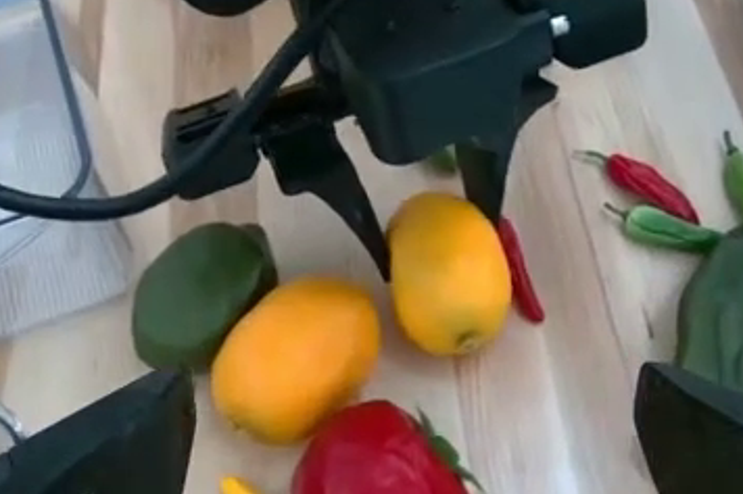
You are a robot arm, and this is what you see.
Question: If the green fruit near (201, 292) were pushed sideways until it fit snugly against the red pepper near (378, 492), which way would it travel in the photo, left or right?
Answer: right

Question: If the robot visits the green fruit near (201, 292) first and then the red pepper near (378, 492), which way does it travel between them, right or left?
Answer: right

Question: Measuring in pixels up from the bottom edge of the photo, is the orange fruit near (295, 355) at a lesser height than the red pepper near (378, 492)?
Answer: no

